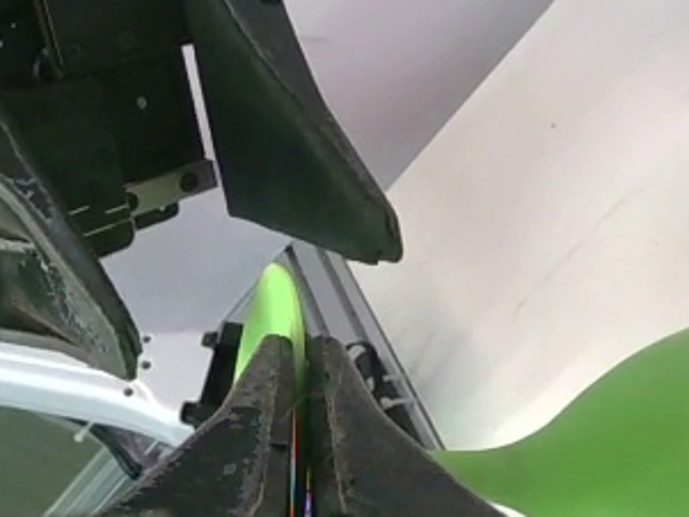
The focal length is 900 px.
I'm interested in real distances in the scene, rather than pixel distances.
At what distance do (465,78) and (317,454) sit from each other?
745 millimetres

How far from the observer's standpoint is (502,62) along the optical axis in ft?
2.406

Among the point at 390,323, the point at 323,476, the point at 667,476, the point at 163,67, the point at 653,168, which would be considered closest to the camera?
the point at 323,476

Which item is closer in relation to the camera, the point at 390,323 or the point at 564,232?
the point at 564,232

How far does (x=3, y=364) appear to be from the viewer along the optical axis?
0.514m

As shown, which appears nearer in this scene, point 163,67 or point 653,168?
point 163,67

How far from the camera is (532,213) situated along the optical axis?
0.616 metres

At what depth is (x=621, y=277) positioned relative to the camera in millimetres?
528

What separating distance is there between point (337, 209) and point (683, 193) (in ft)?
1.207

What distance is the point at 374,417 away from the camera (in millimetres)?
106

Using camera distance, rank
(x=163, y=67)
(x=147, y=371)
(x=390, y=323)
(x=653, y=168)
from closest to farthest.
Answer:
1. (x=163, y=67)
2. (x=147, y=371)
3. (x=653, y=168)
4. (x=390, y=323)

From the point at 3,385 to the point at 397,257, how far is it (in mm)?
378

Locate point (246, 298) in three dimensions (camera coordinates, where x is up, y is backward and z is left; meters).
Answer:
(-0.039, -0.869, 0.096)

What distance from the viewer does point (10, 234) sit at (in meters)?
0.192

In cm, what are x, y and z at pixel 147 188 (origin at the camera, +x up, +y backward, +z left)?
(2.0, -25.9, 5.8)

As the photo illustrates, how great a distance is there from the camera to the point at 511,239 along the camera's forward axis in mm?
620

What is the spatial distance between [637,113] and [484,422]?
8.82 inches

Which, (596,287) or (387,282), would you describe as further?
(387,282)

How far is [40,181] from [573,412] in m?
0.117

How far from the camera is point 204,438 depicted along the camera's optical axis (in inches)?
3.89

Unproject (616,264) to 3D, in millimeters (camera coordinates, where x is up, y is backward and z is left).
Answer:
(-3, -537, -161)

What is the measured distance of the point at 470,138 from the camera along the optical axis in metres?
0.717

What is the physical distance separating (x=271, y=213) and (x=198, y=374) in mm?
285
